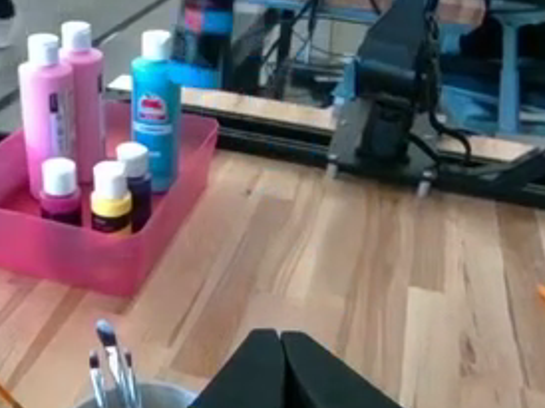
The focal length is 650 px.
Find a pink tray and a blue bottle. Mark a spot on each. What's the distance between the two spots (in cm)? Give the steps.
Pink tray: at (10, 241), depth ≈ 54.6 cm
Blue bottle: at (158, 94), depth ≈ 63.4 cm
Difference in the image plane ≈ 18.8 cm
Depth difference = 63.4 - 54.6 = 8.8 cm
Straight-line distance = √(difference in the image plane² + depth difference²) = √(18.8² + 8.8²) = 20.8 cm
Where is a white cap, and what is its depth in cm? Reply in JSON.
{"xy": [60, 186], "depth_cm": 52.9}
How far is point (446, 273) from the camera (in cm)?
61.4
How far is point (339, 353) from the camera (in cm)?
51.1
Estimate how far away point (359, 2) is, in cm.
168.1
